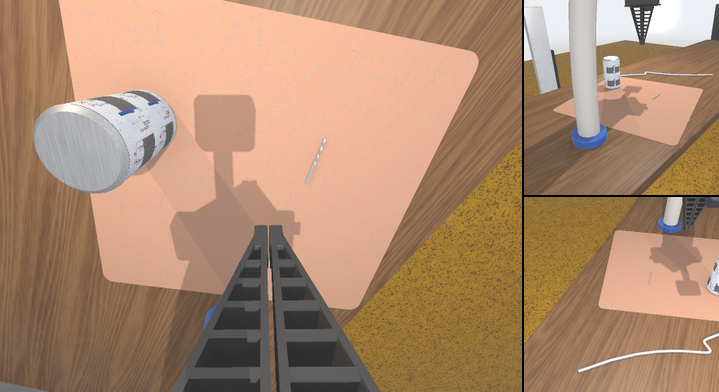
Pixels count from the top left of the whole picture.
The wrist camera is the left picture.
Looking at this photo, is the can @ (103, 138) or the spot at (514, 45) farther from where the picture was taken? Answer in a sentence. Checking the can @ (103, 138) against the spot at (514, 45), the farther from the camera turns out to be the spot at (514, 45).
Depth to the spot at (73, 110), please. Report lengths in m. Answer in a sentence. From the lens, the spot at (73, 110) is about 0.165 m away.
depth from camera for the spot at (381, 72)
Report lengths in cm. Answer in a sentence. In this image, the depth of the spot at (381, 72) is roughly 26.3 cm.
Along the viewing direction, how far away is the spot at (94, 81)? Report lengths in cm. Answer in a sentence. The spot at (94, 81) has a depth from the camera of 26.8 cm.
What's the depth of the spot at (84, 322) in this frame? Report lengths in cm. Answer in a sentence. From where the picture was taken, the spot at (84, 322) is about 44.8 cm away.
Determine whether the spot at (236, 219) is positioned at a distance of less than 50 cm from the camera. Yes.
